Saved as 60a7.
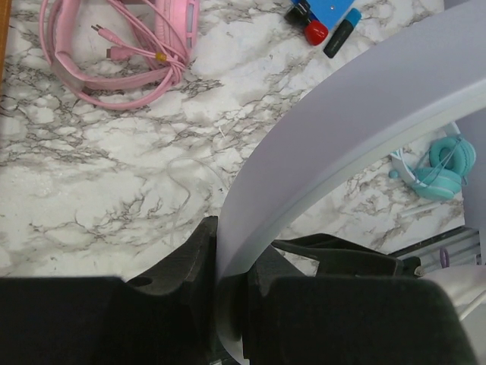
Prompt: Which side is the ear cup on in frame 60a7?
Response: right

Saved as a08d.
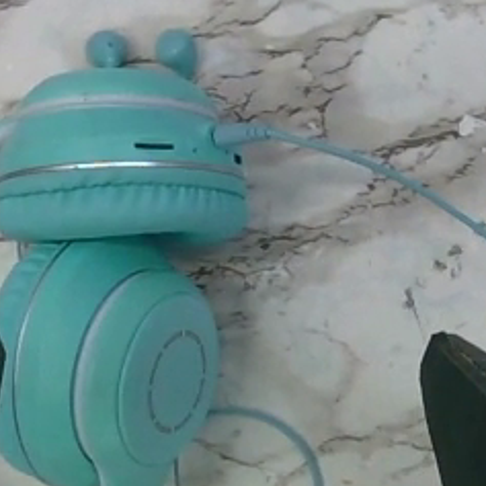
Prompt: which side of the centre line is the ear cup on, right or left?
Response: left

